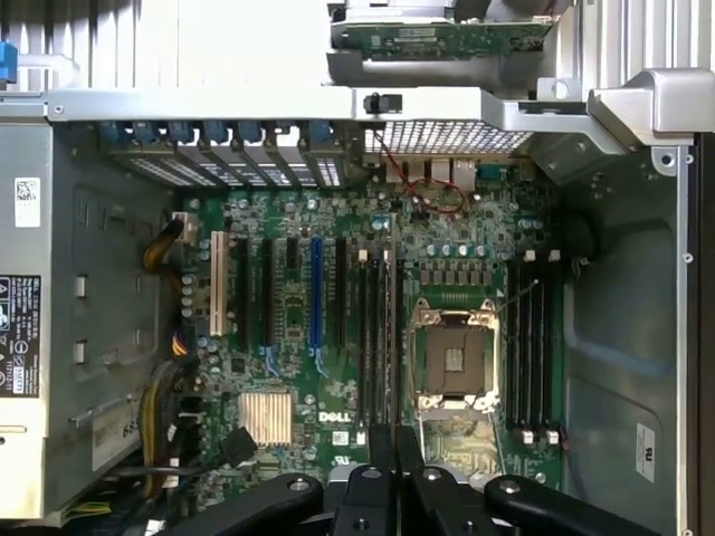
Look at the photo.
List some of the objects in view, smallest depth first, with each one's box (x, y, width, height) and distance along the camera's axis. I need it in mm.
blue plastic part: [308, 121, 25, 22], 252 mm
blue plastic part: [97, 122, 31, 21], 253 mm
blue plastic part: [238, 121, 25, 22], 254 mm
blue plastic part: [203, 121, 26, 23], 254 mm
blue plastic part: [133, 122, 28, 21], 255 mm
blue plastic part: [168, 122, 26, 21], 255 mm
black cable connector: [111, 428, 147, 50], 323 mm
green circuit board: [340, 17, 214, 43], 333 mm
blue plastic part: [259, 346, 21, 31], 359 mm
blue plastic part: [308, 237, 19, 140], 366 mm
silver heatsink: [238, 392, 55, 55], 367 mm
green circuit board: [182, 162, 379, 346], 374 mm

